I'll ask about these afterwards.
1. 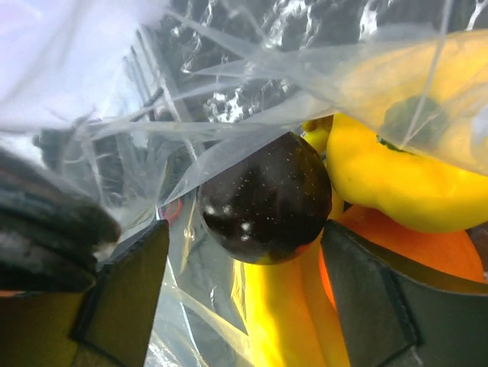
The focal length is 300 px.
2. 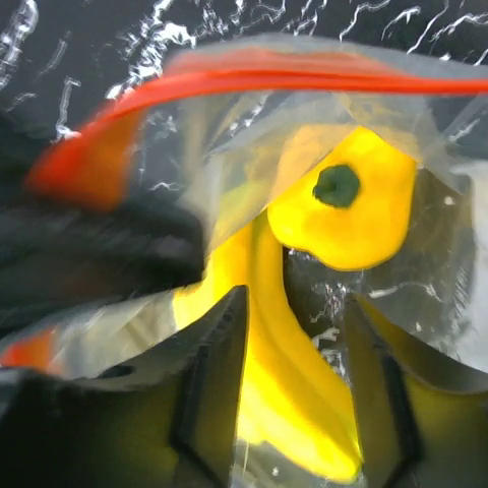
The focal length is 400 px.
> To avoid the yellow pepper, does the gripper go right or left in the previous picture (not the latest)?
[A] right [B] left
[B]
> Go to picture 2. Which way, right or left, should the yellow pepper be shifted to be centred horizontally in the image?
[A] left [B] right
[A]
